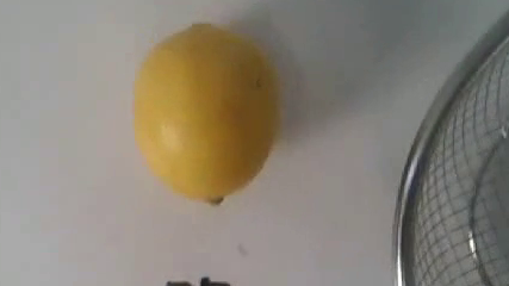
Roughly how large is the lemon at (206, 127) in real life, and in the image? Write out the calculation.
True size ≈ 6.7 cm
Endpoints: (206, 24), (206, 201)
Size in pixels = 201 - 24 = 177 px
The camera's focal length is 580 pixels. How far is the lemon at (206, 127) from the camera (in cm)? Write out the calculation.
Distance from the camera = focal length · true size / size in pixels = 580 · 6.7 / 177 = 22.0 cm
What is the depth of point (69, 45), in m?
0.261
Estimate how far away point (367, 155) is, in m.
0.261
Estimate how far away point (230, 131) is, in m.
0.207
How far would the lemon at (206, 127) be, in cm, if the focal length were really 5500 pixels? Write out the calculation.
Distance from the camera = focal length · true size / size in pixels = 5500 · 6.7 / 177 = 208.2 cm
